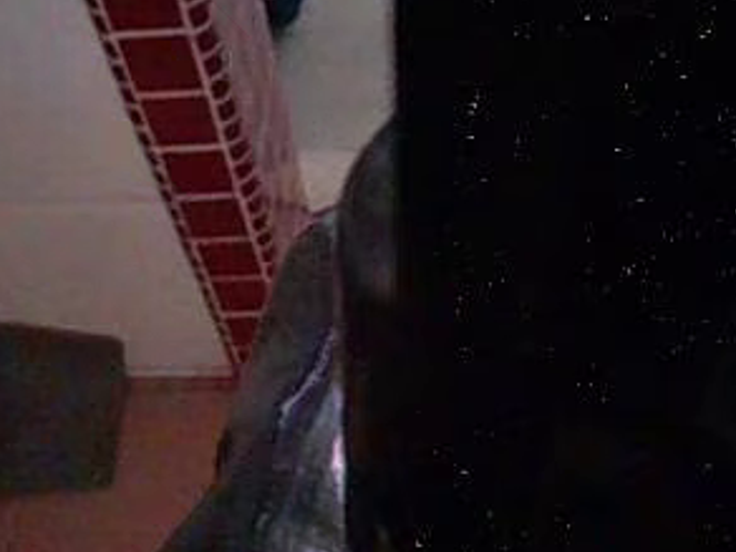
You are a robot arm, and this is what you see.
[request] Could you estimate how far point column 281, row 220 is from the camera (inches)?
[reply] About 33.0 inches
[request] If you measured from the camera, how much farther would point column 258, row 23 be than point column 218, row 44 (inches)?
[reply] About 5.4 inches
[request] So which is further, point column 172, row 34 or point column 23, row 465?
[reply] Point column 23, row 465
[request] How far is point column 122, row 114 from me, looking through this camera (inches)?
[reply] About 27.6 inches
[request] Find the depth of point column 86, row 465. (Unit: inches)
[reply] About 36.1 inches
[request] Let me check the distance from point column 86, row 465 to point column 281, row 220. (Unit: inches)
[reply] About 11.3 inches
